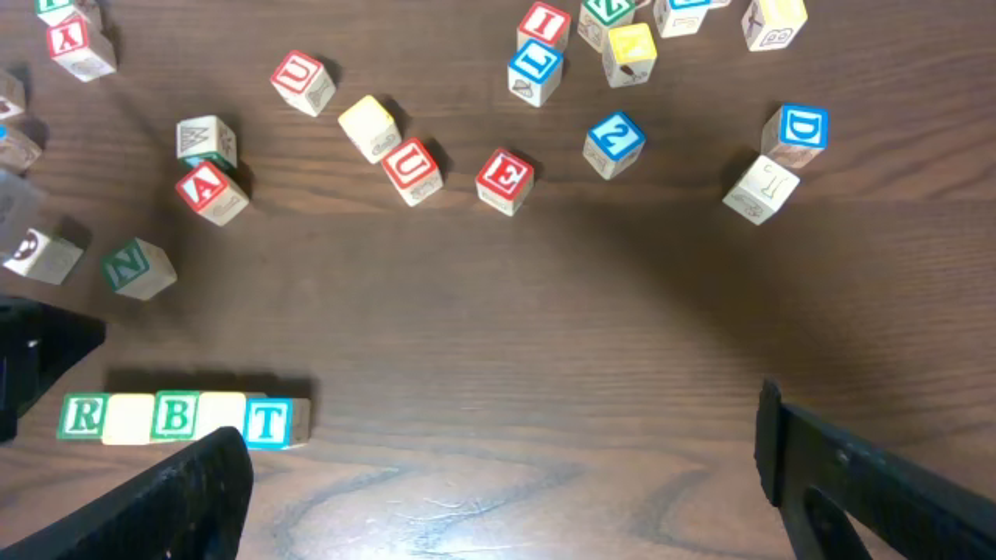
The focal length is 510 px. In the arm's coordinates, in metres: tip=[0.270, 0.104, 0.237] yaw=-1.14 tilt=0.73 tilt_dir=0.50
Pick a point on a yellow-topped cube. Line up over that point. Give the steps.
Yellow-topped cube: at (627, 56)
Spot straight below the gripper: (516, 441)
Error right in the image ~ 0.084 m
Error up in the image ~ 0.264 m
Image right, in the arm's axes = (cos(yaw), sin(yaw)) = (cos(-1.14), sin(-1.14)) = (0.418, -0.909)
Image up, in the arm's axes = (-sin(yaw), cos(yaw)) = (0.909, 0.418)
Move = error right * image right + error up * image up = 0.084 * (0.418, -0.909) + 0.264 * (0.909, 0.418) = (0.275, 0.034) m
Target = tip + move = (0.270, 0.104) + (0.275, 0.034) = (0.545, 0.138) m
Length of the move = sqrt(0.275**2 + 0.034**2) = 0.277 m
Lined up before the move (within 0.02 m)? 0.277 >= 0.02, so no
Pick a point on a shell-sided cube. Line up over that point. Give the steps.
Shell-sided cube: at (368, 125)
Spot straight below the gripper: (516, 441)
Error right in the image ~ -0.102 m
Error up in the image ~ 0.213 m
Image right, in the arm's axes = (cos(yaw), sin(yaw)) = (cos(-1.14), sin(-1.14)) = (0.418, -0.909)
Image up, in the arm's axes = (-sin(yaw), cos(yaw)) = (0.909, 0.418)
Move = error right * image right + error up * image up = -0.102 * (0.418, -0.909) + 0.213 * (0.909, 0.418) = (0.151, 0.182) m
Target = tip + move = (0.270, 0.104) + (0.151, 0.182) = (0.421, 0.286) m
Length of the move = sqrt(0.151**2 + 0.182**2) = 0.236 m
Lined up before the move (within 0.02 m)? 0.236 >= 0.02, so no
